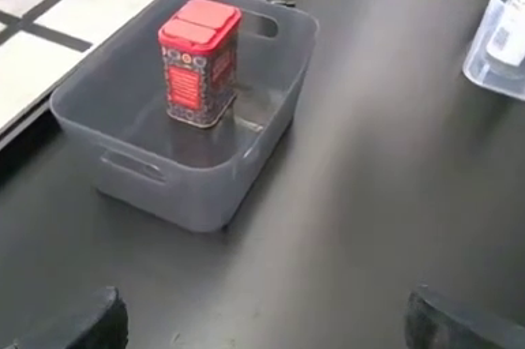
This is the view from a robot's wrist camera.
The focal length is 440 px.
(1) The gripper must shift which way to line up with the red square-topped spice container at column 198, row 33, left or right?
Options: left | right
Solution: left
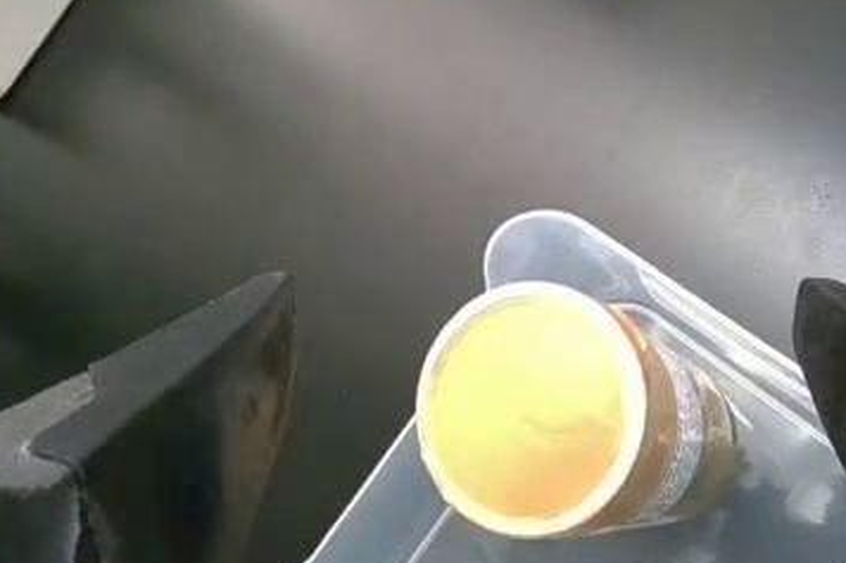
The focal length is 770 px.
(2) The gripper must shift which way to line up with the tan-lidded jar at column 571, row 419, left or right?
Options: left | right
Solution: right
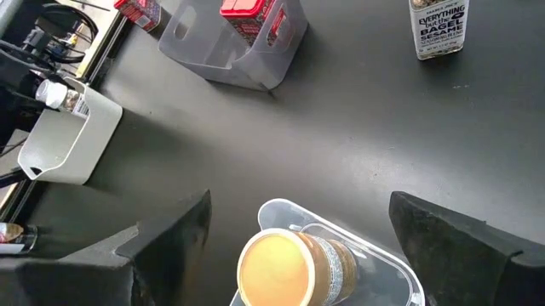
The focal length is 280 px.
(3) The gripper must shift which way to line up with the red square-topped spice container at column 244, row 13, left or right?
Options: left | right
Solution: left
